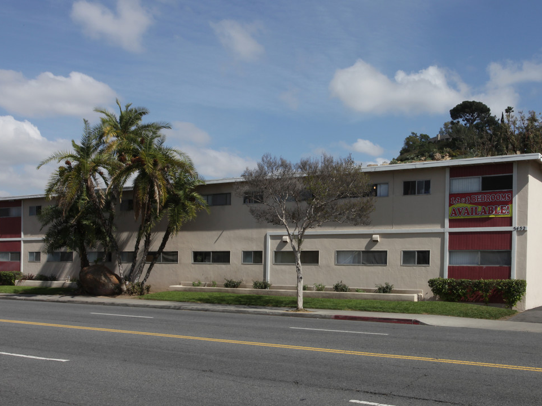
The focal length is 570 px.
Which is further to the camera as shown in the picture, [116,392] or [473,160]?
[473,160]

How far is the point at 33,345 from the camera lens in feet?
39.2

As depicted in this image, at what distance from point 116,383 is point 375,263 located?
19468 millimetres

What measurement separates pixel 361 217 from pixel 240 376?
1447cm

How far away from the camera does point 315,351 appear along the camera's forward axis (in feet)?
36.8

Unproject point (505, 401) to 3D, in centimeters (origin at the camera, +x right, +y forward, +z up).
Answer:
(302, 720, -255)

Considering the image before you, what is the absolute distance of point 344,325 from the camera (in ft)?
56.9

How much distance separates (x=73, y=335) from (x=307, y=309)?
10.6 meters

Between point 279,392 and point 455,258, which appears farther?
point 455,258

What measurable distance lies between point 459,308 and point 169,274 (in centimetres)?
1784

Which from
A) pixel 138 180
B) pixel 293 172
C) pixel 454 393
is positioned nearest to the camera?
pixel 454 393

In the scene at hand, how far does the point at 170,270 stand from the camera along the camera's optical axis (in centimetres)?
3301

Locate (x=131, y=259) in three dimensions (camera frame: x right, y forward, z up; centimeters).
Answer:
(-839, 3441, -341)

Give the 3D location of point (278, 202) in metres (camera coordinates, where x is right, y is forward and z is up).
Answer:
(0.28, 22.58, 0.03)

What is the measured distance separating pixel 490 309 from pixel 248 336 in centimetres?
1112

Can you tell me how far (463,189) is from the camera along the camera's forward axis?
24.3 metres

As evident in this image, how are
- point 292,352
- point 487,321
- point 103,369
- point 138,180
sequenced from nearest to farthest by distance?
point 103,369 → point 292,352 → point 487,321 → point 138,180

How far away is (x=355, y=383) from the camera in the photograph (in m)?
8.24

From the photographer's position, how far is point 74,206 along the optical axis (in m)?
32.3

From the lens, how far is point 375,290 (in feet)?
85.6

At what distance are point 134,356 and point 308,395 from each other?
4415 mm

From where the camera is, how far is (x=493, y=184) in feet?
77.4

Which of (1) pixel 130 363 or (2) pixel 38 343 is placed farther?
(2) pixel 38 343
